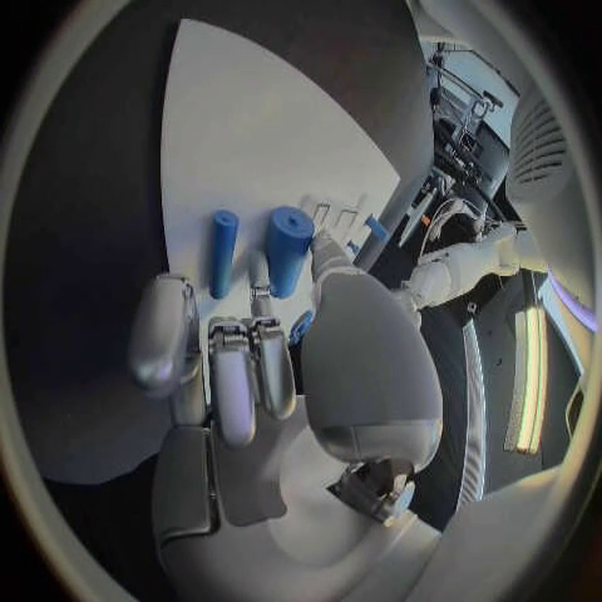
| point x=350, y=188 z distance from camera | 7 inches |
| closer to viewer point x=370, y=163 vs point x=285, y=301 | point x=370, y=163 |
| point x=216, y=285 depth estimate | 4 inches |
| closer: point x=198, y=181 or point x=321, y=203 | point x=198, y=181 |
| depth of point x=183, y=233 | 3 inches |
